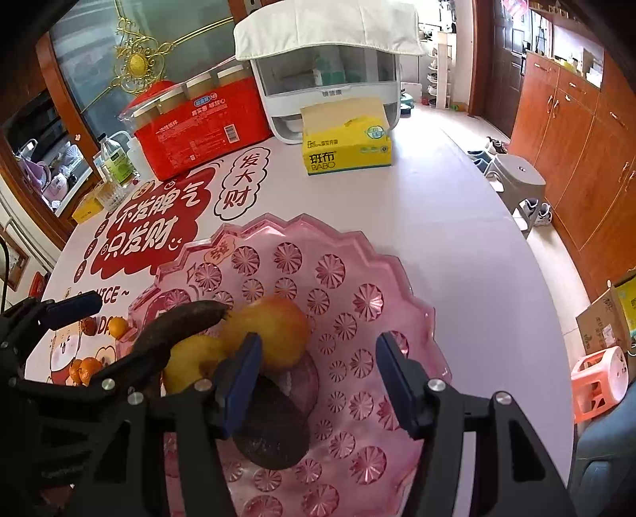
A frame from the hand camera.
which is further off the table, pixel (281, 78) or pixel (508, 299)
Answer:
pixel (281, 78)
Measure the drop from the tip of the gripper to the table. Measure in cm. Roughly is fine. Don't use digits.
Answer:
nine centimetres
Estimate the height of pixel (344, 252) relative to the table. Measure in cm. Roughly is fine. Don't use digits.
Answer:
six centimetres
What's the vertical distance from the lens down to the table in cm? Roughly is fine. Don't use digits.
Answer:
twenty-two centimetres
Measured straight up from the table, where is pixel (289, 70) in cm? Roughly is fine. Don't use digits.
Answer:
fifteen centimetres
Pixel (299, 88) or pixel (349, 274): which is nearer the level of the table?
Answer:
pixel (349, 274)
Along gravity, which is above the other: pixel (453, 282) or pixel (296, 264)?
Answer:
pixel (296, 264)
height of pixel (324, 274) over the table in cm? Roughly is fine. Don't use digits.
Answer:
four centimetres
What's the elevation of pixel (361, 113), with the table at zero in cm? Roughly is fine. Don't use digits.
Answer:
eight centimetres
